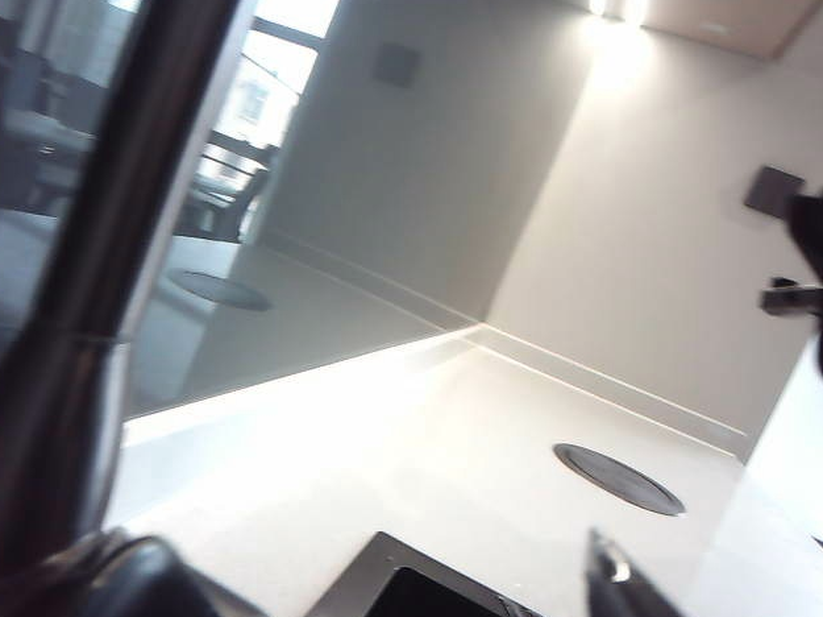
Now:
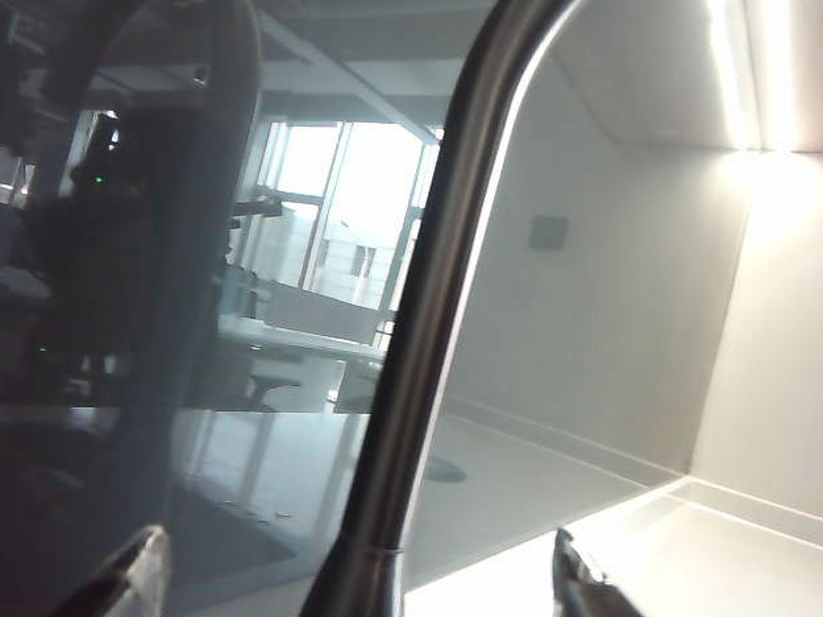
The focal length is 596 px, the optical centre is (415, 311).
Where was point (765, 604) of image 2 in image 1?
[526, 432]
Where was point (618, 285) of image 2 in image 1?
[452, 121]
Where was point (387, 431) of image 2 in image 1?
[111, 187]
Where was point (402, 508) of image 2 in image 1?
[128, 288]
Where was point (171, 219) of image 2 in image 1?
out of view
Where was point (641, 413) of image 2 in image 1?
[453, 259]
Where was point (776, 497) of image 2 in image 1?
[552, 347]
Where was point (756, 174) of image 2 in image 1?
[602, 42]
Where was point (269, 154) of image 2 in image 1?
out of view
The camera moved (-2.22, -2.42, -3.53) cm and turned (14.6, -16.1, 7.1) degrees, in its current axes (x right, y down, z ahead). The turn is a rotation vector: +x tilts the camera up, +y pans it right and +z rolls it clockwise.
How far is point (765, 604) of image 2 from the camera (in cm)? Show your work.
Match in image 1: (526, 432)
Lens distortion: small
Corrected for the turn = (526, 432) rotated by (-14.6, 16.1, -7.1) degrees = (764, 597)
Disparity in y = 597 - 604 = -7 px, too small to triangulate
Depth by eye ≈ 69.0 cm
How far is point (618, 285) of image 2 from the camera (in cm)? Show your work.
Match in image 1: (452, 121)
Lens distortion: small
Corrected for the turn = (452, 121) rotated by (-14.6, 16.1, -7.1) degrees = (607, 260)
Disparity in y = 260 - 285 = -25 px
Pixels from centre = 260 - 311 = -51 px
Depth = (focal length × move down - pixels from centre × move ahead) / disparity = (596 × (-2.42) - (-51) × (-3.53)) / (-25) = (-1442.32 - 180.03) / (-25) = -1622.35 / (-25) = 64.9 cm
